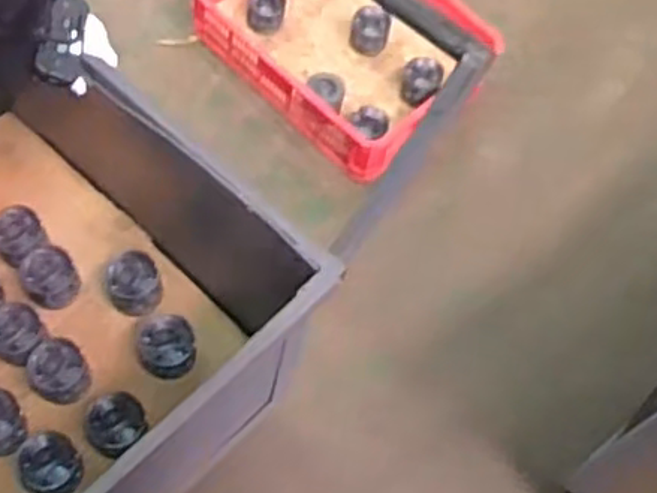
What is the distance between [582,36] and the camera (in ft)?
7.69

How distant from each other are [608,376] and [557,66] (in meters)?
0.89

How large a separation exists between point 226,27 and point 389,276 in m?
0.72

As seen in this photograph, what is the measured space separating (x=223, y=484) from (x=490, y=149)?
88.6cm

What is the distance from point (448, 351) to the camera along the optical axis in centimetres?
161.2

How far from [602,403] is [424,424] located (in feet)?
1.02

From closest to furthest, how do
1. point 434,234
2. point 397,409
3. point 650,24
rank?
point 397,409 < point 434,234 < point 650,24

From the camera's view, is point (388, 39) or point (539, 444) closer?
point (539, 444)

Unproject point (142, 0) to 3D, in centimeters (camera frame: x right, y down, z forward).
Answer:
(-46.3, -61.2, 210.3)

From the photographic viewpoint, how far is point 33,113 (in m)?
1.52

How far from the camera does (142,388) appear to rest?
129.4cm

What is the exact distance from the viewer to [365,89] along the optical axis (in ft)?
6.40

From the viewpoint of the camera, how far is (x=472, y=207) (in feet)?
5.96

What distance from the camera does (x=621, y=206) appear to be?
1.92 metres

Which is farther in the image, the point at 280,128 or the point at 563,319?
the point at 280,128

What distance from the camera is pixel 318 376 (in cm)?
156.3

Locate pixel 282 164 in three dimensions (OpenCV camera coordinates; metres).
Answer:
(-0.104, -0.180, 1.875)

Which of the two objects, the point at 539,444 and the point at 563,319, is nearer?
the point at 539,444

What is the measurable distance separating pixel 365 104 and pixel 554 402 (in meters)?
0.76

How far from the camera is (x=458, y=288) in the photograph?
5.643 feet

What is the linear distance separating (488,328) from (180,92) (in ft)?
3.04

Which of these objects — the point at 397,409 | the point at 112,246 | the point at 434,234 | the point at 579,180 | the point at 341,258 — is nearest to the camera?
the point at 341,258

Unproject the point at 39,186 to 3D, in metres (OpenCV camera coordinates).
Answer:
(-0.513, -0.107, 1.465)
